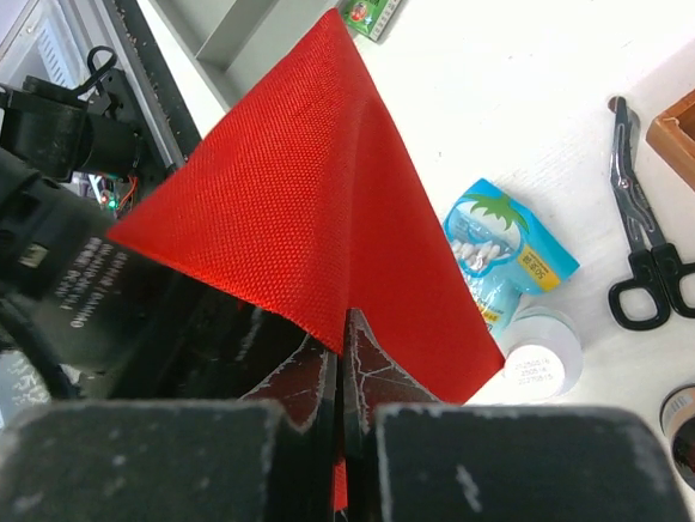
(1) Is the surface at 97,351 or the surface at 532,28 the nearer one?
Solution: the surface at 97,351
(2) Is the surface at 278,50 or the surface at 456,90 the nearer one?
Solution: the surface at 456,90
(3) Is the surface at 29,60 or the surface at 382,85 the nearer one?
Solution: the surface at 382,85
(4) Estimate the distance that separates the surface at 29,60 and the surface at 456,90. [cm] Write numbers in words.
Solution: sixty centimetres
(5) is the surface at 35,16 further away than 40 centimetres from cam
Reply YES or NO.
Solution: YES
